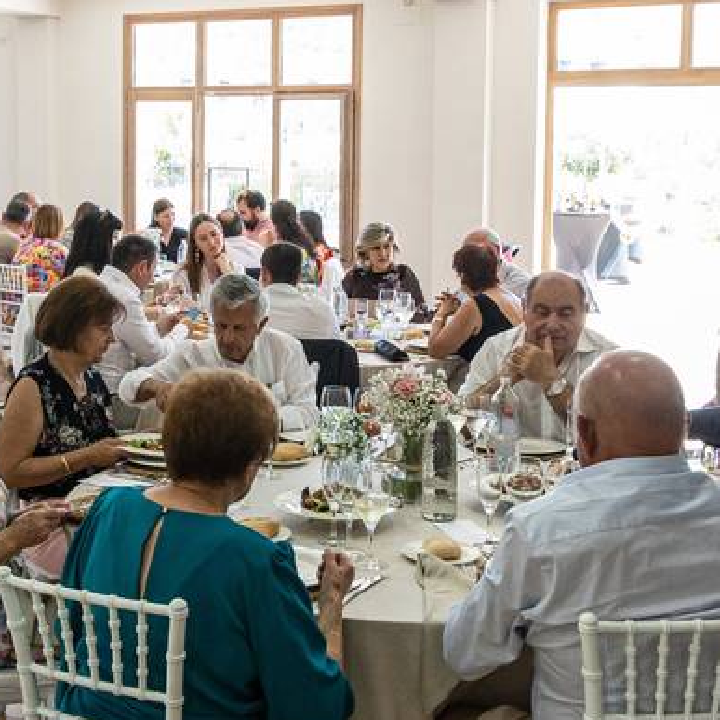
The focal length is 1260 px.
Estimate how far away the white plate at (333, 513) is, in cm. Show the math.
Edge pixels: (274, 499), (354, 518)
True span: about 19.2 cm
Span in the image = sqrt((354 - 274)^2 + (518 - 499)^2) = 82 px
Depth = focal length * true span / span in the image = 1260 * 19.2 / 82 = 295.0 cm
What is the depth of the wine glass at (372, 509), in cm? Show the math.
Edge pixels: (381, 465), (365, 566)
True span: about 23.6 cm
Span in the image = sqrt((381 - 365)^2 + (566 - 465)^2) = 102 px
Depth = focal length * true span / span in the image = 1260 * 23.6 / 102 = 291.5 cm
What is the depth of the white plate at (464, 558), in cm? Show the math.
Edge pixels: (399, 553), (489, 554)
True span: about 18.8 cm
Span in the image = sqrt((489 - 399)^2 + (554 - 553)^2) = 90 px
Depth = focal length * true span / span in the image = 1260 * 18.8 / 90 = 263.2 cm
